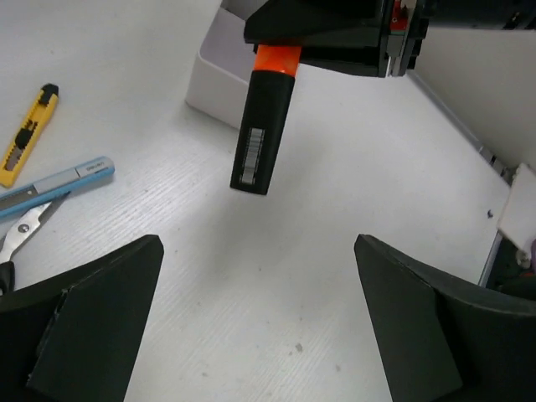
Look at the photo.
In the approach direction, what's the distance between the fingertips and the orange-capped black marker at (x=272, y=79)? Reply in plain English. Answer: The forward distance from the fingertips along the gripper's axis to the orange-capped black marker at (x=272, y=79) is 9.4 centimetres.
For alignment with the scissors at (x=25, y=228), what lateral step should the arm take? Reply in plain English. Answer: Centering the tool tip on the scissors at (x=25, y=228) calls for a sideways translation of 18.6 centimetres to the left.
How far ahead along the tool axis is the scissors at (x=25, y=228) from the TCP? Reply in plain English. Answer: The approach-axis offset between the TCP and the scissors at (x=25, y=228) is 6.6 centimetres.
